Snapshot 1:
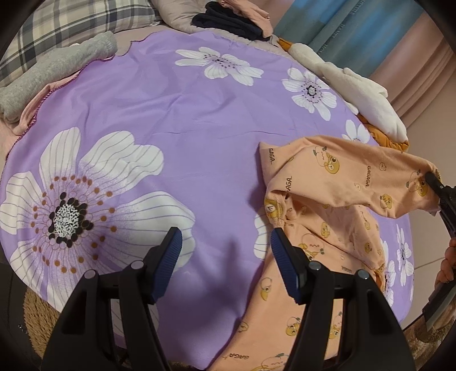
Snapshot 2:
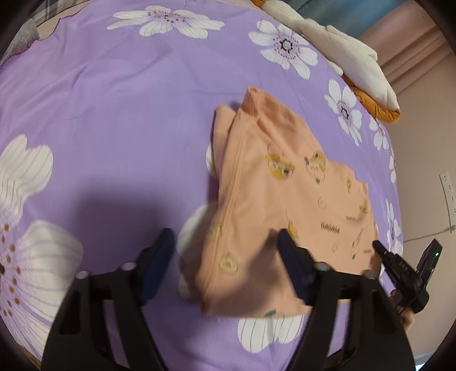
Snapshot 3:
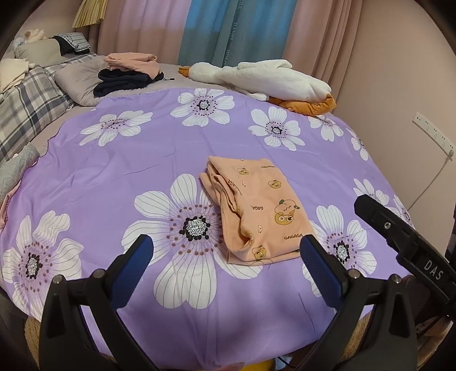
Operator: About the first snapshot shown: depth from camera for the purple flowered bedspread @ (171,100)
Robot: Approximately 228 mm
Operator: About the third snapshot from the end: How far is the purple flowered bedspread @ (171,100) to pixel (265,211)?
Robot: Approximately 204 mm
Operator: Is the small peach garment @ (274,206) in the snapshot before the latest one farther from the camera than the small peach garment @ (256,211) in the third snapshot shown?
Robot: No
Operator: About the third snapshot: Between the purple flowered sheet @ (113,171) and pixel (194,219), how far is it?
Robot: Approximately 211 mm
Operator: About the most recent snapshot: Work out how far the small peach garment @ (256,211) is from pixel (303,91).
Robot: Approximately 657 mm
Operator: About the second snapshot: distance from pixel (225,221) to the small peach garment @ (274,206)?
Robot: Approximately 47 mm
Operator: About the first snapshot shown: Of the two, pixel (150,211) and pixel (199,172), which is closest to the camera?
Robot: Pixel (150,211)
